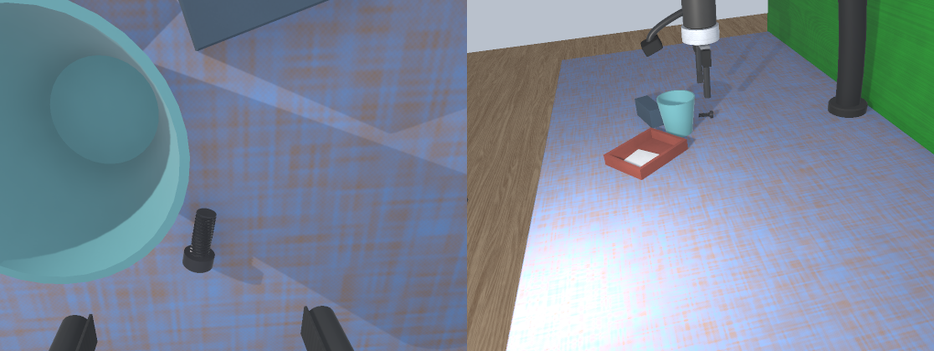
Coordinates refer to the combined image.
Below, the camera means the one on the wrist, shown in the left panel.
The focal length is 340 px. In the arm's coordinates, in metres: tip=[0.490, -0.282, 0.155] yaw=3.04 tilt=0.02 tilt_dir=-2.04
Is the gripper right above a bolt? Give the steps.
Bolt: pixel (201, 243)
Going straight down, the gripper lands at: (196, 238)
Error right in the picture ≈ 0.002 m
Error up in the picture ≈ -0.001 m
Picture right, in the arm's axes = (cos(yaw), sin(yaw)) = (cos(3.04), sin(3.04)) = (-0.995, 0.101)
Picture up, in the arm's axes = (-sin(yaw), cos(yaw)) = (-0.101, -0.995)
Move = error right × picture right + error up × picture up = 0.002 × (-0.995, 0.101) + (-0.001) × (-0.101, -0.995) = (-0.002, 0.001) m
New position = tip + move = (0.490, -0.282) + (-0.002, 0.001) = (0.488, -0.281) m
Distance to move = √((-0.002)² + 0.001²) = 0.002 m
Lined up (within 0.02 m)? 0.002 < 0.02, so yes
